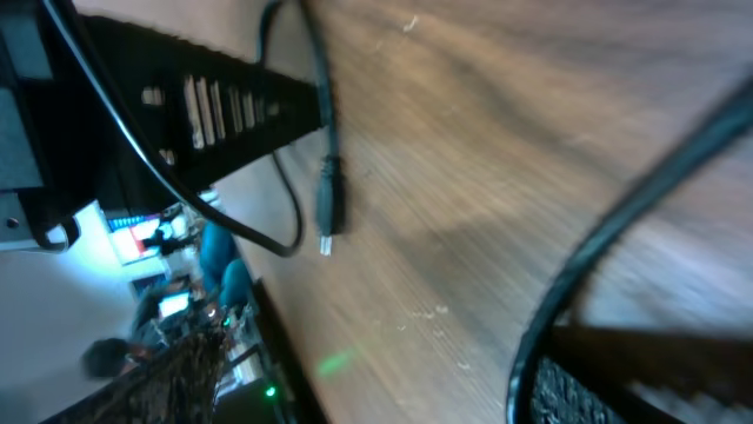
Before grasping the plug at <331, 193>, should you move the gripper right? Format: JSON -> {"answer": false}
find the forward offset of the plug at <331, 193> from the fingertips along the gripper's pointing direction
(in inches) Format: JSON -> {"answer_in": 3.4}
